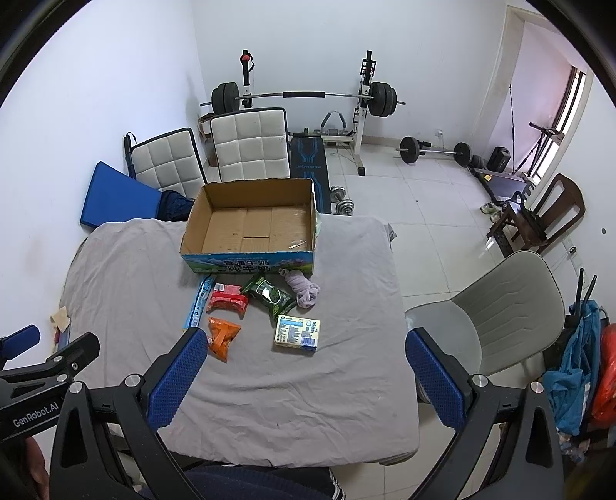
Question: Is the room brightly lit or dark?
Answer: Brightly lit

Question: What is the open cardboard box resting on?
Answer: The cloth-covered table

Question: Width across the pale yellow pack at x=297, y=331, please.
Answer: 4.5 inches or so.

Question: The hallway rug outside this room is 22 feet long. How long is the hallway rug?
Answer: The hallway rug is 22 feet long.

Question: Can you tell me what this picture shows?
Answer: A table covered with a grey cloth holds an open cardboard box and several small packages, with chairs and weightlifting equipment around the room and gripper arms in the foreground.

